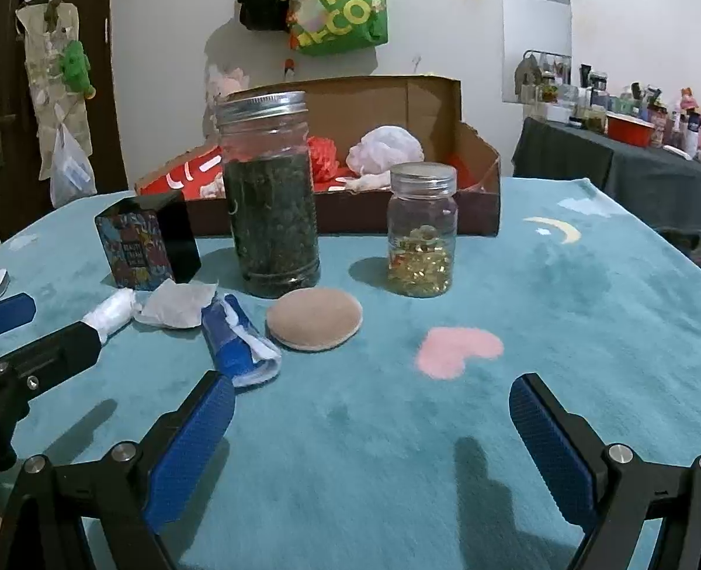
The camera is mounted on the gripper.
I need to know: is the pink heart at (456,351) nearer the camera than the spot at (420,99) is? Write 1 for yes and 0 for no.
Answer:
1
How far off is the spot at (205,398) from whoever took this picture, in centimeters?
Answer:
The spot at (205,398) is at a depth of 9.7 centimeters.
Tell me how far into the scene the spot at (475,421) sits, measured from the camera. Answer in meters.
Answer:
From the lens, the spot at (475,421) is about 0.138 meters away.
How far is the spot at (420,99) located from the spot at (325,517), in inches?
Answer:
A string stretched from the spot at (420,99) to the spot at (325,517) would measure 20.1 inches.
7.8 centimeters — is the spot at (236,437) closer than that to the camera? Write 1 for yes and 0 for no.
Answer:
0
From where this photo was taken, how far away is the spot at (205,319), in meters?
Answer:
The z-distance from the camera to the spot at (205,319) is 0.200 meters.
